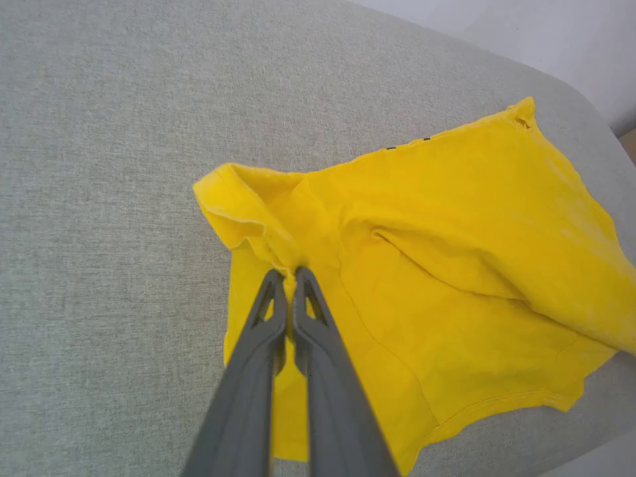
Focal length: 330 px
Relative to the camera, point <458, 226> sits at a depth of 23.0 cm.
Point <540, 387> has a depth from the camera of 23.6 cm.
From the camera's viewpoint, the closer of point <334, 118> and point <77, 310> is point <77, 310>.
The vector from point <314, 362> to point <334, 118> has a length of 20.9 cm.
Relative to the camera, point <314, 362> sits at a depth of 7.1 cm.
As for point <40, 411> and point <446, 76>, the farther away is point <446, 76>.
